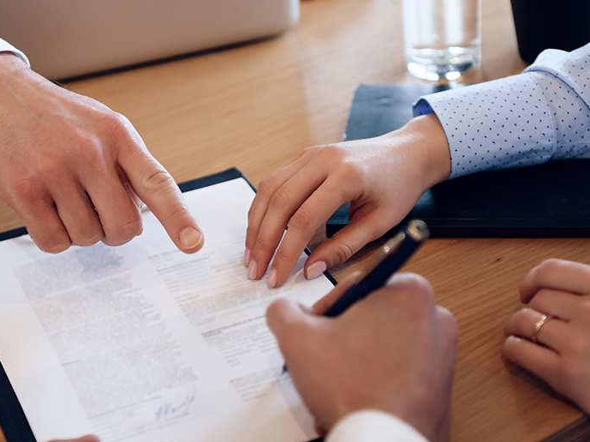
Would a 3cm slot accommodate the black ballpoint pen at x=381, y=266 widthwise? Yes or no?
Yes

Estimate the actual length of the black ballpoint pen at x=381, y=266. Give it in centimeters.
~11.4cm

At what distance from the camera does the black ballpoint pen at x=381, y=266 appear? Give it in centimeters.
~51.0cm

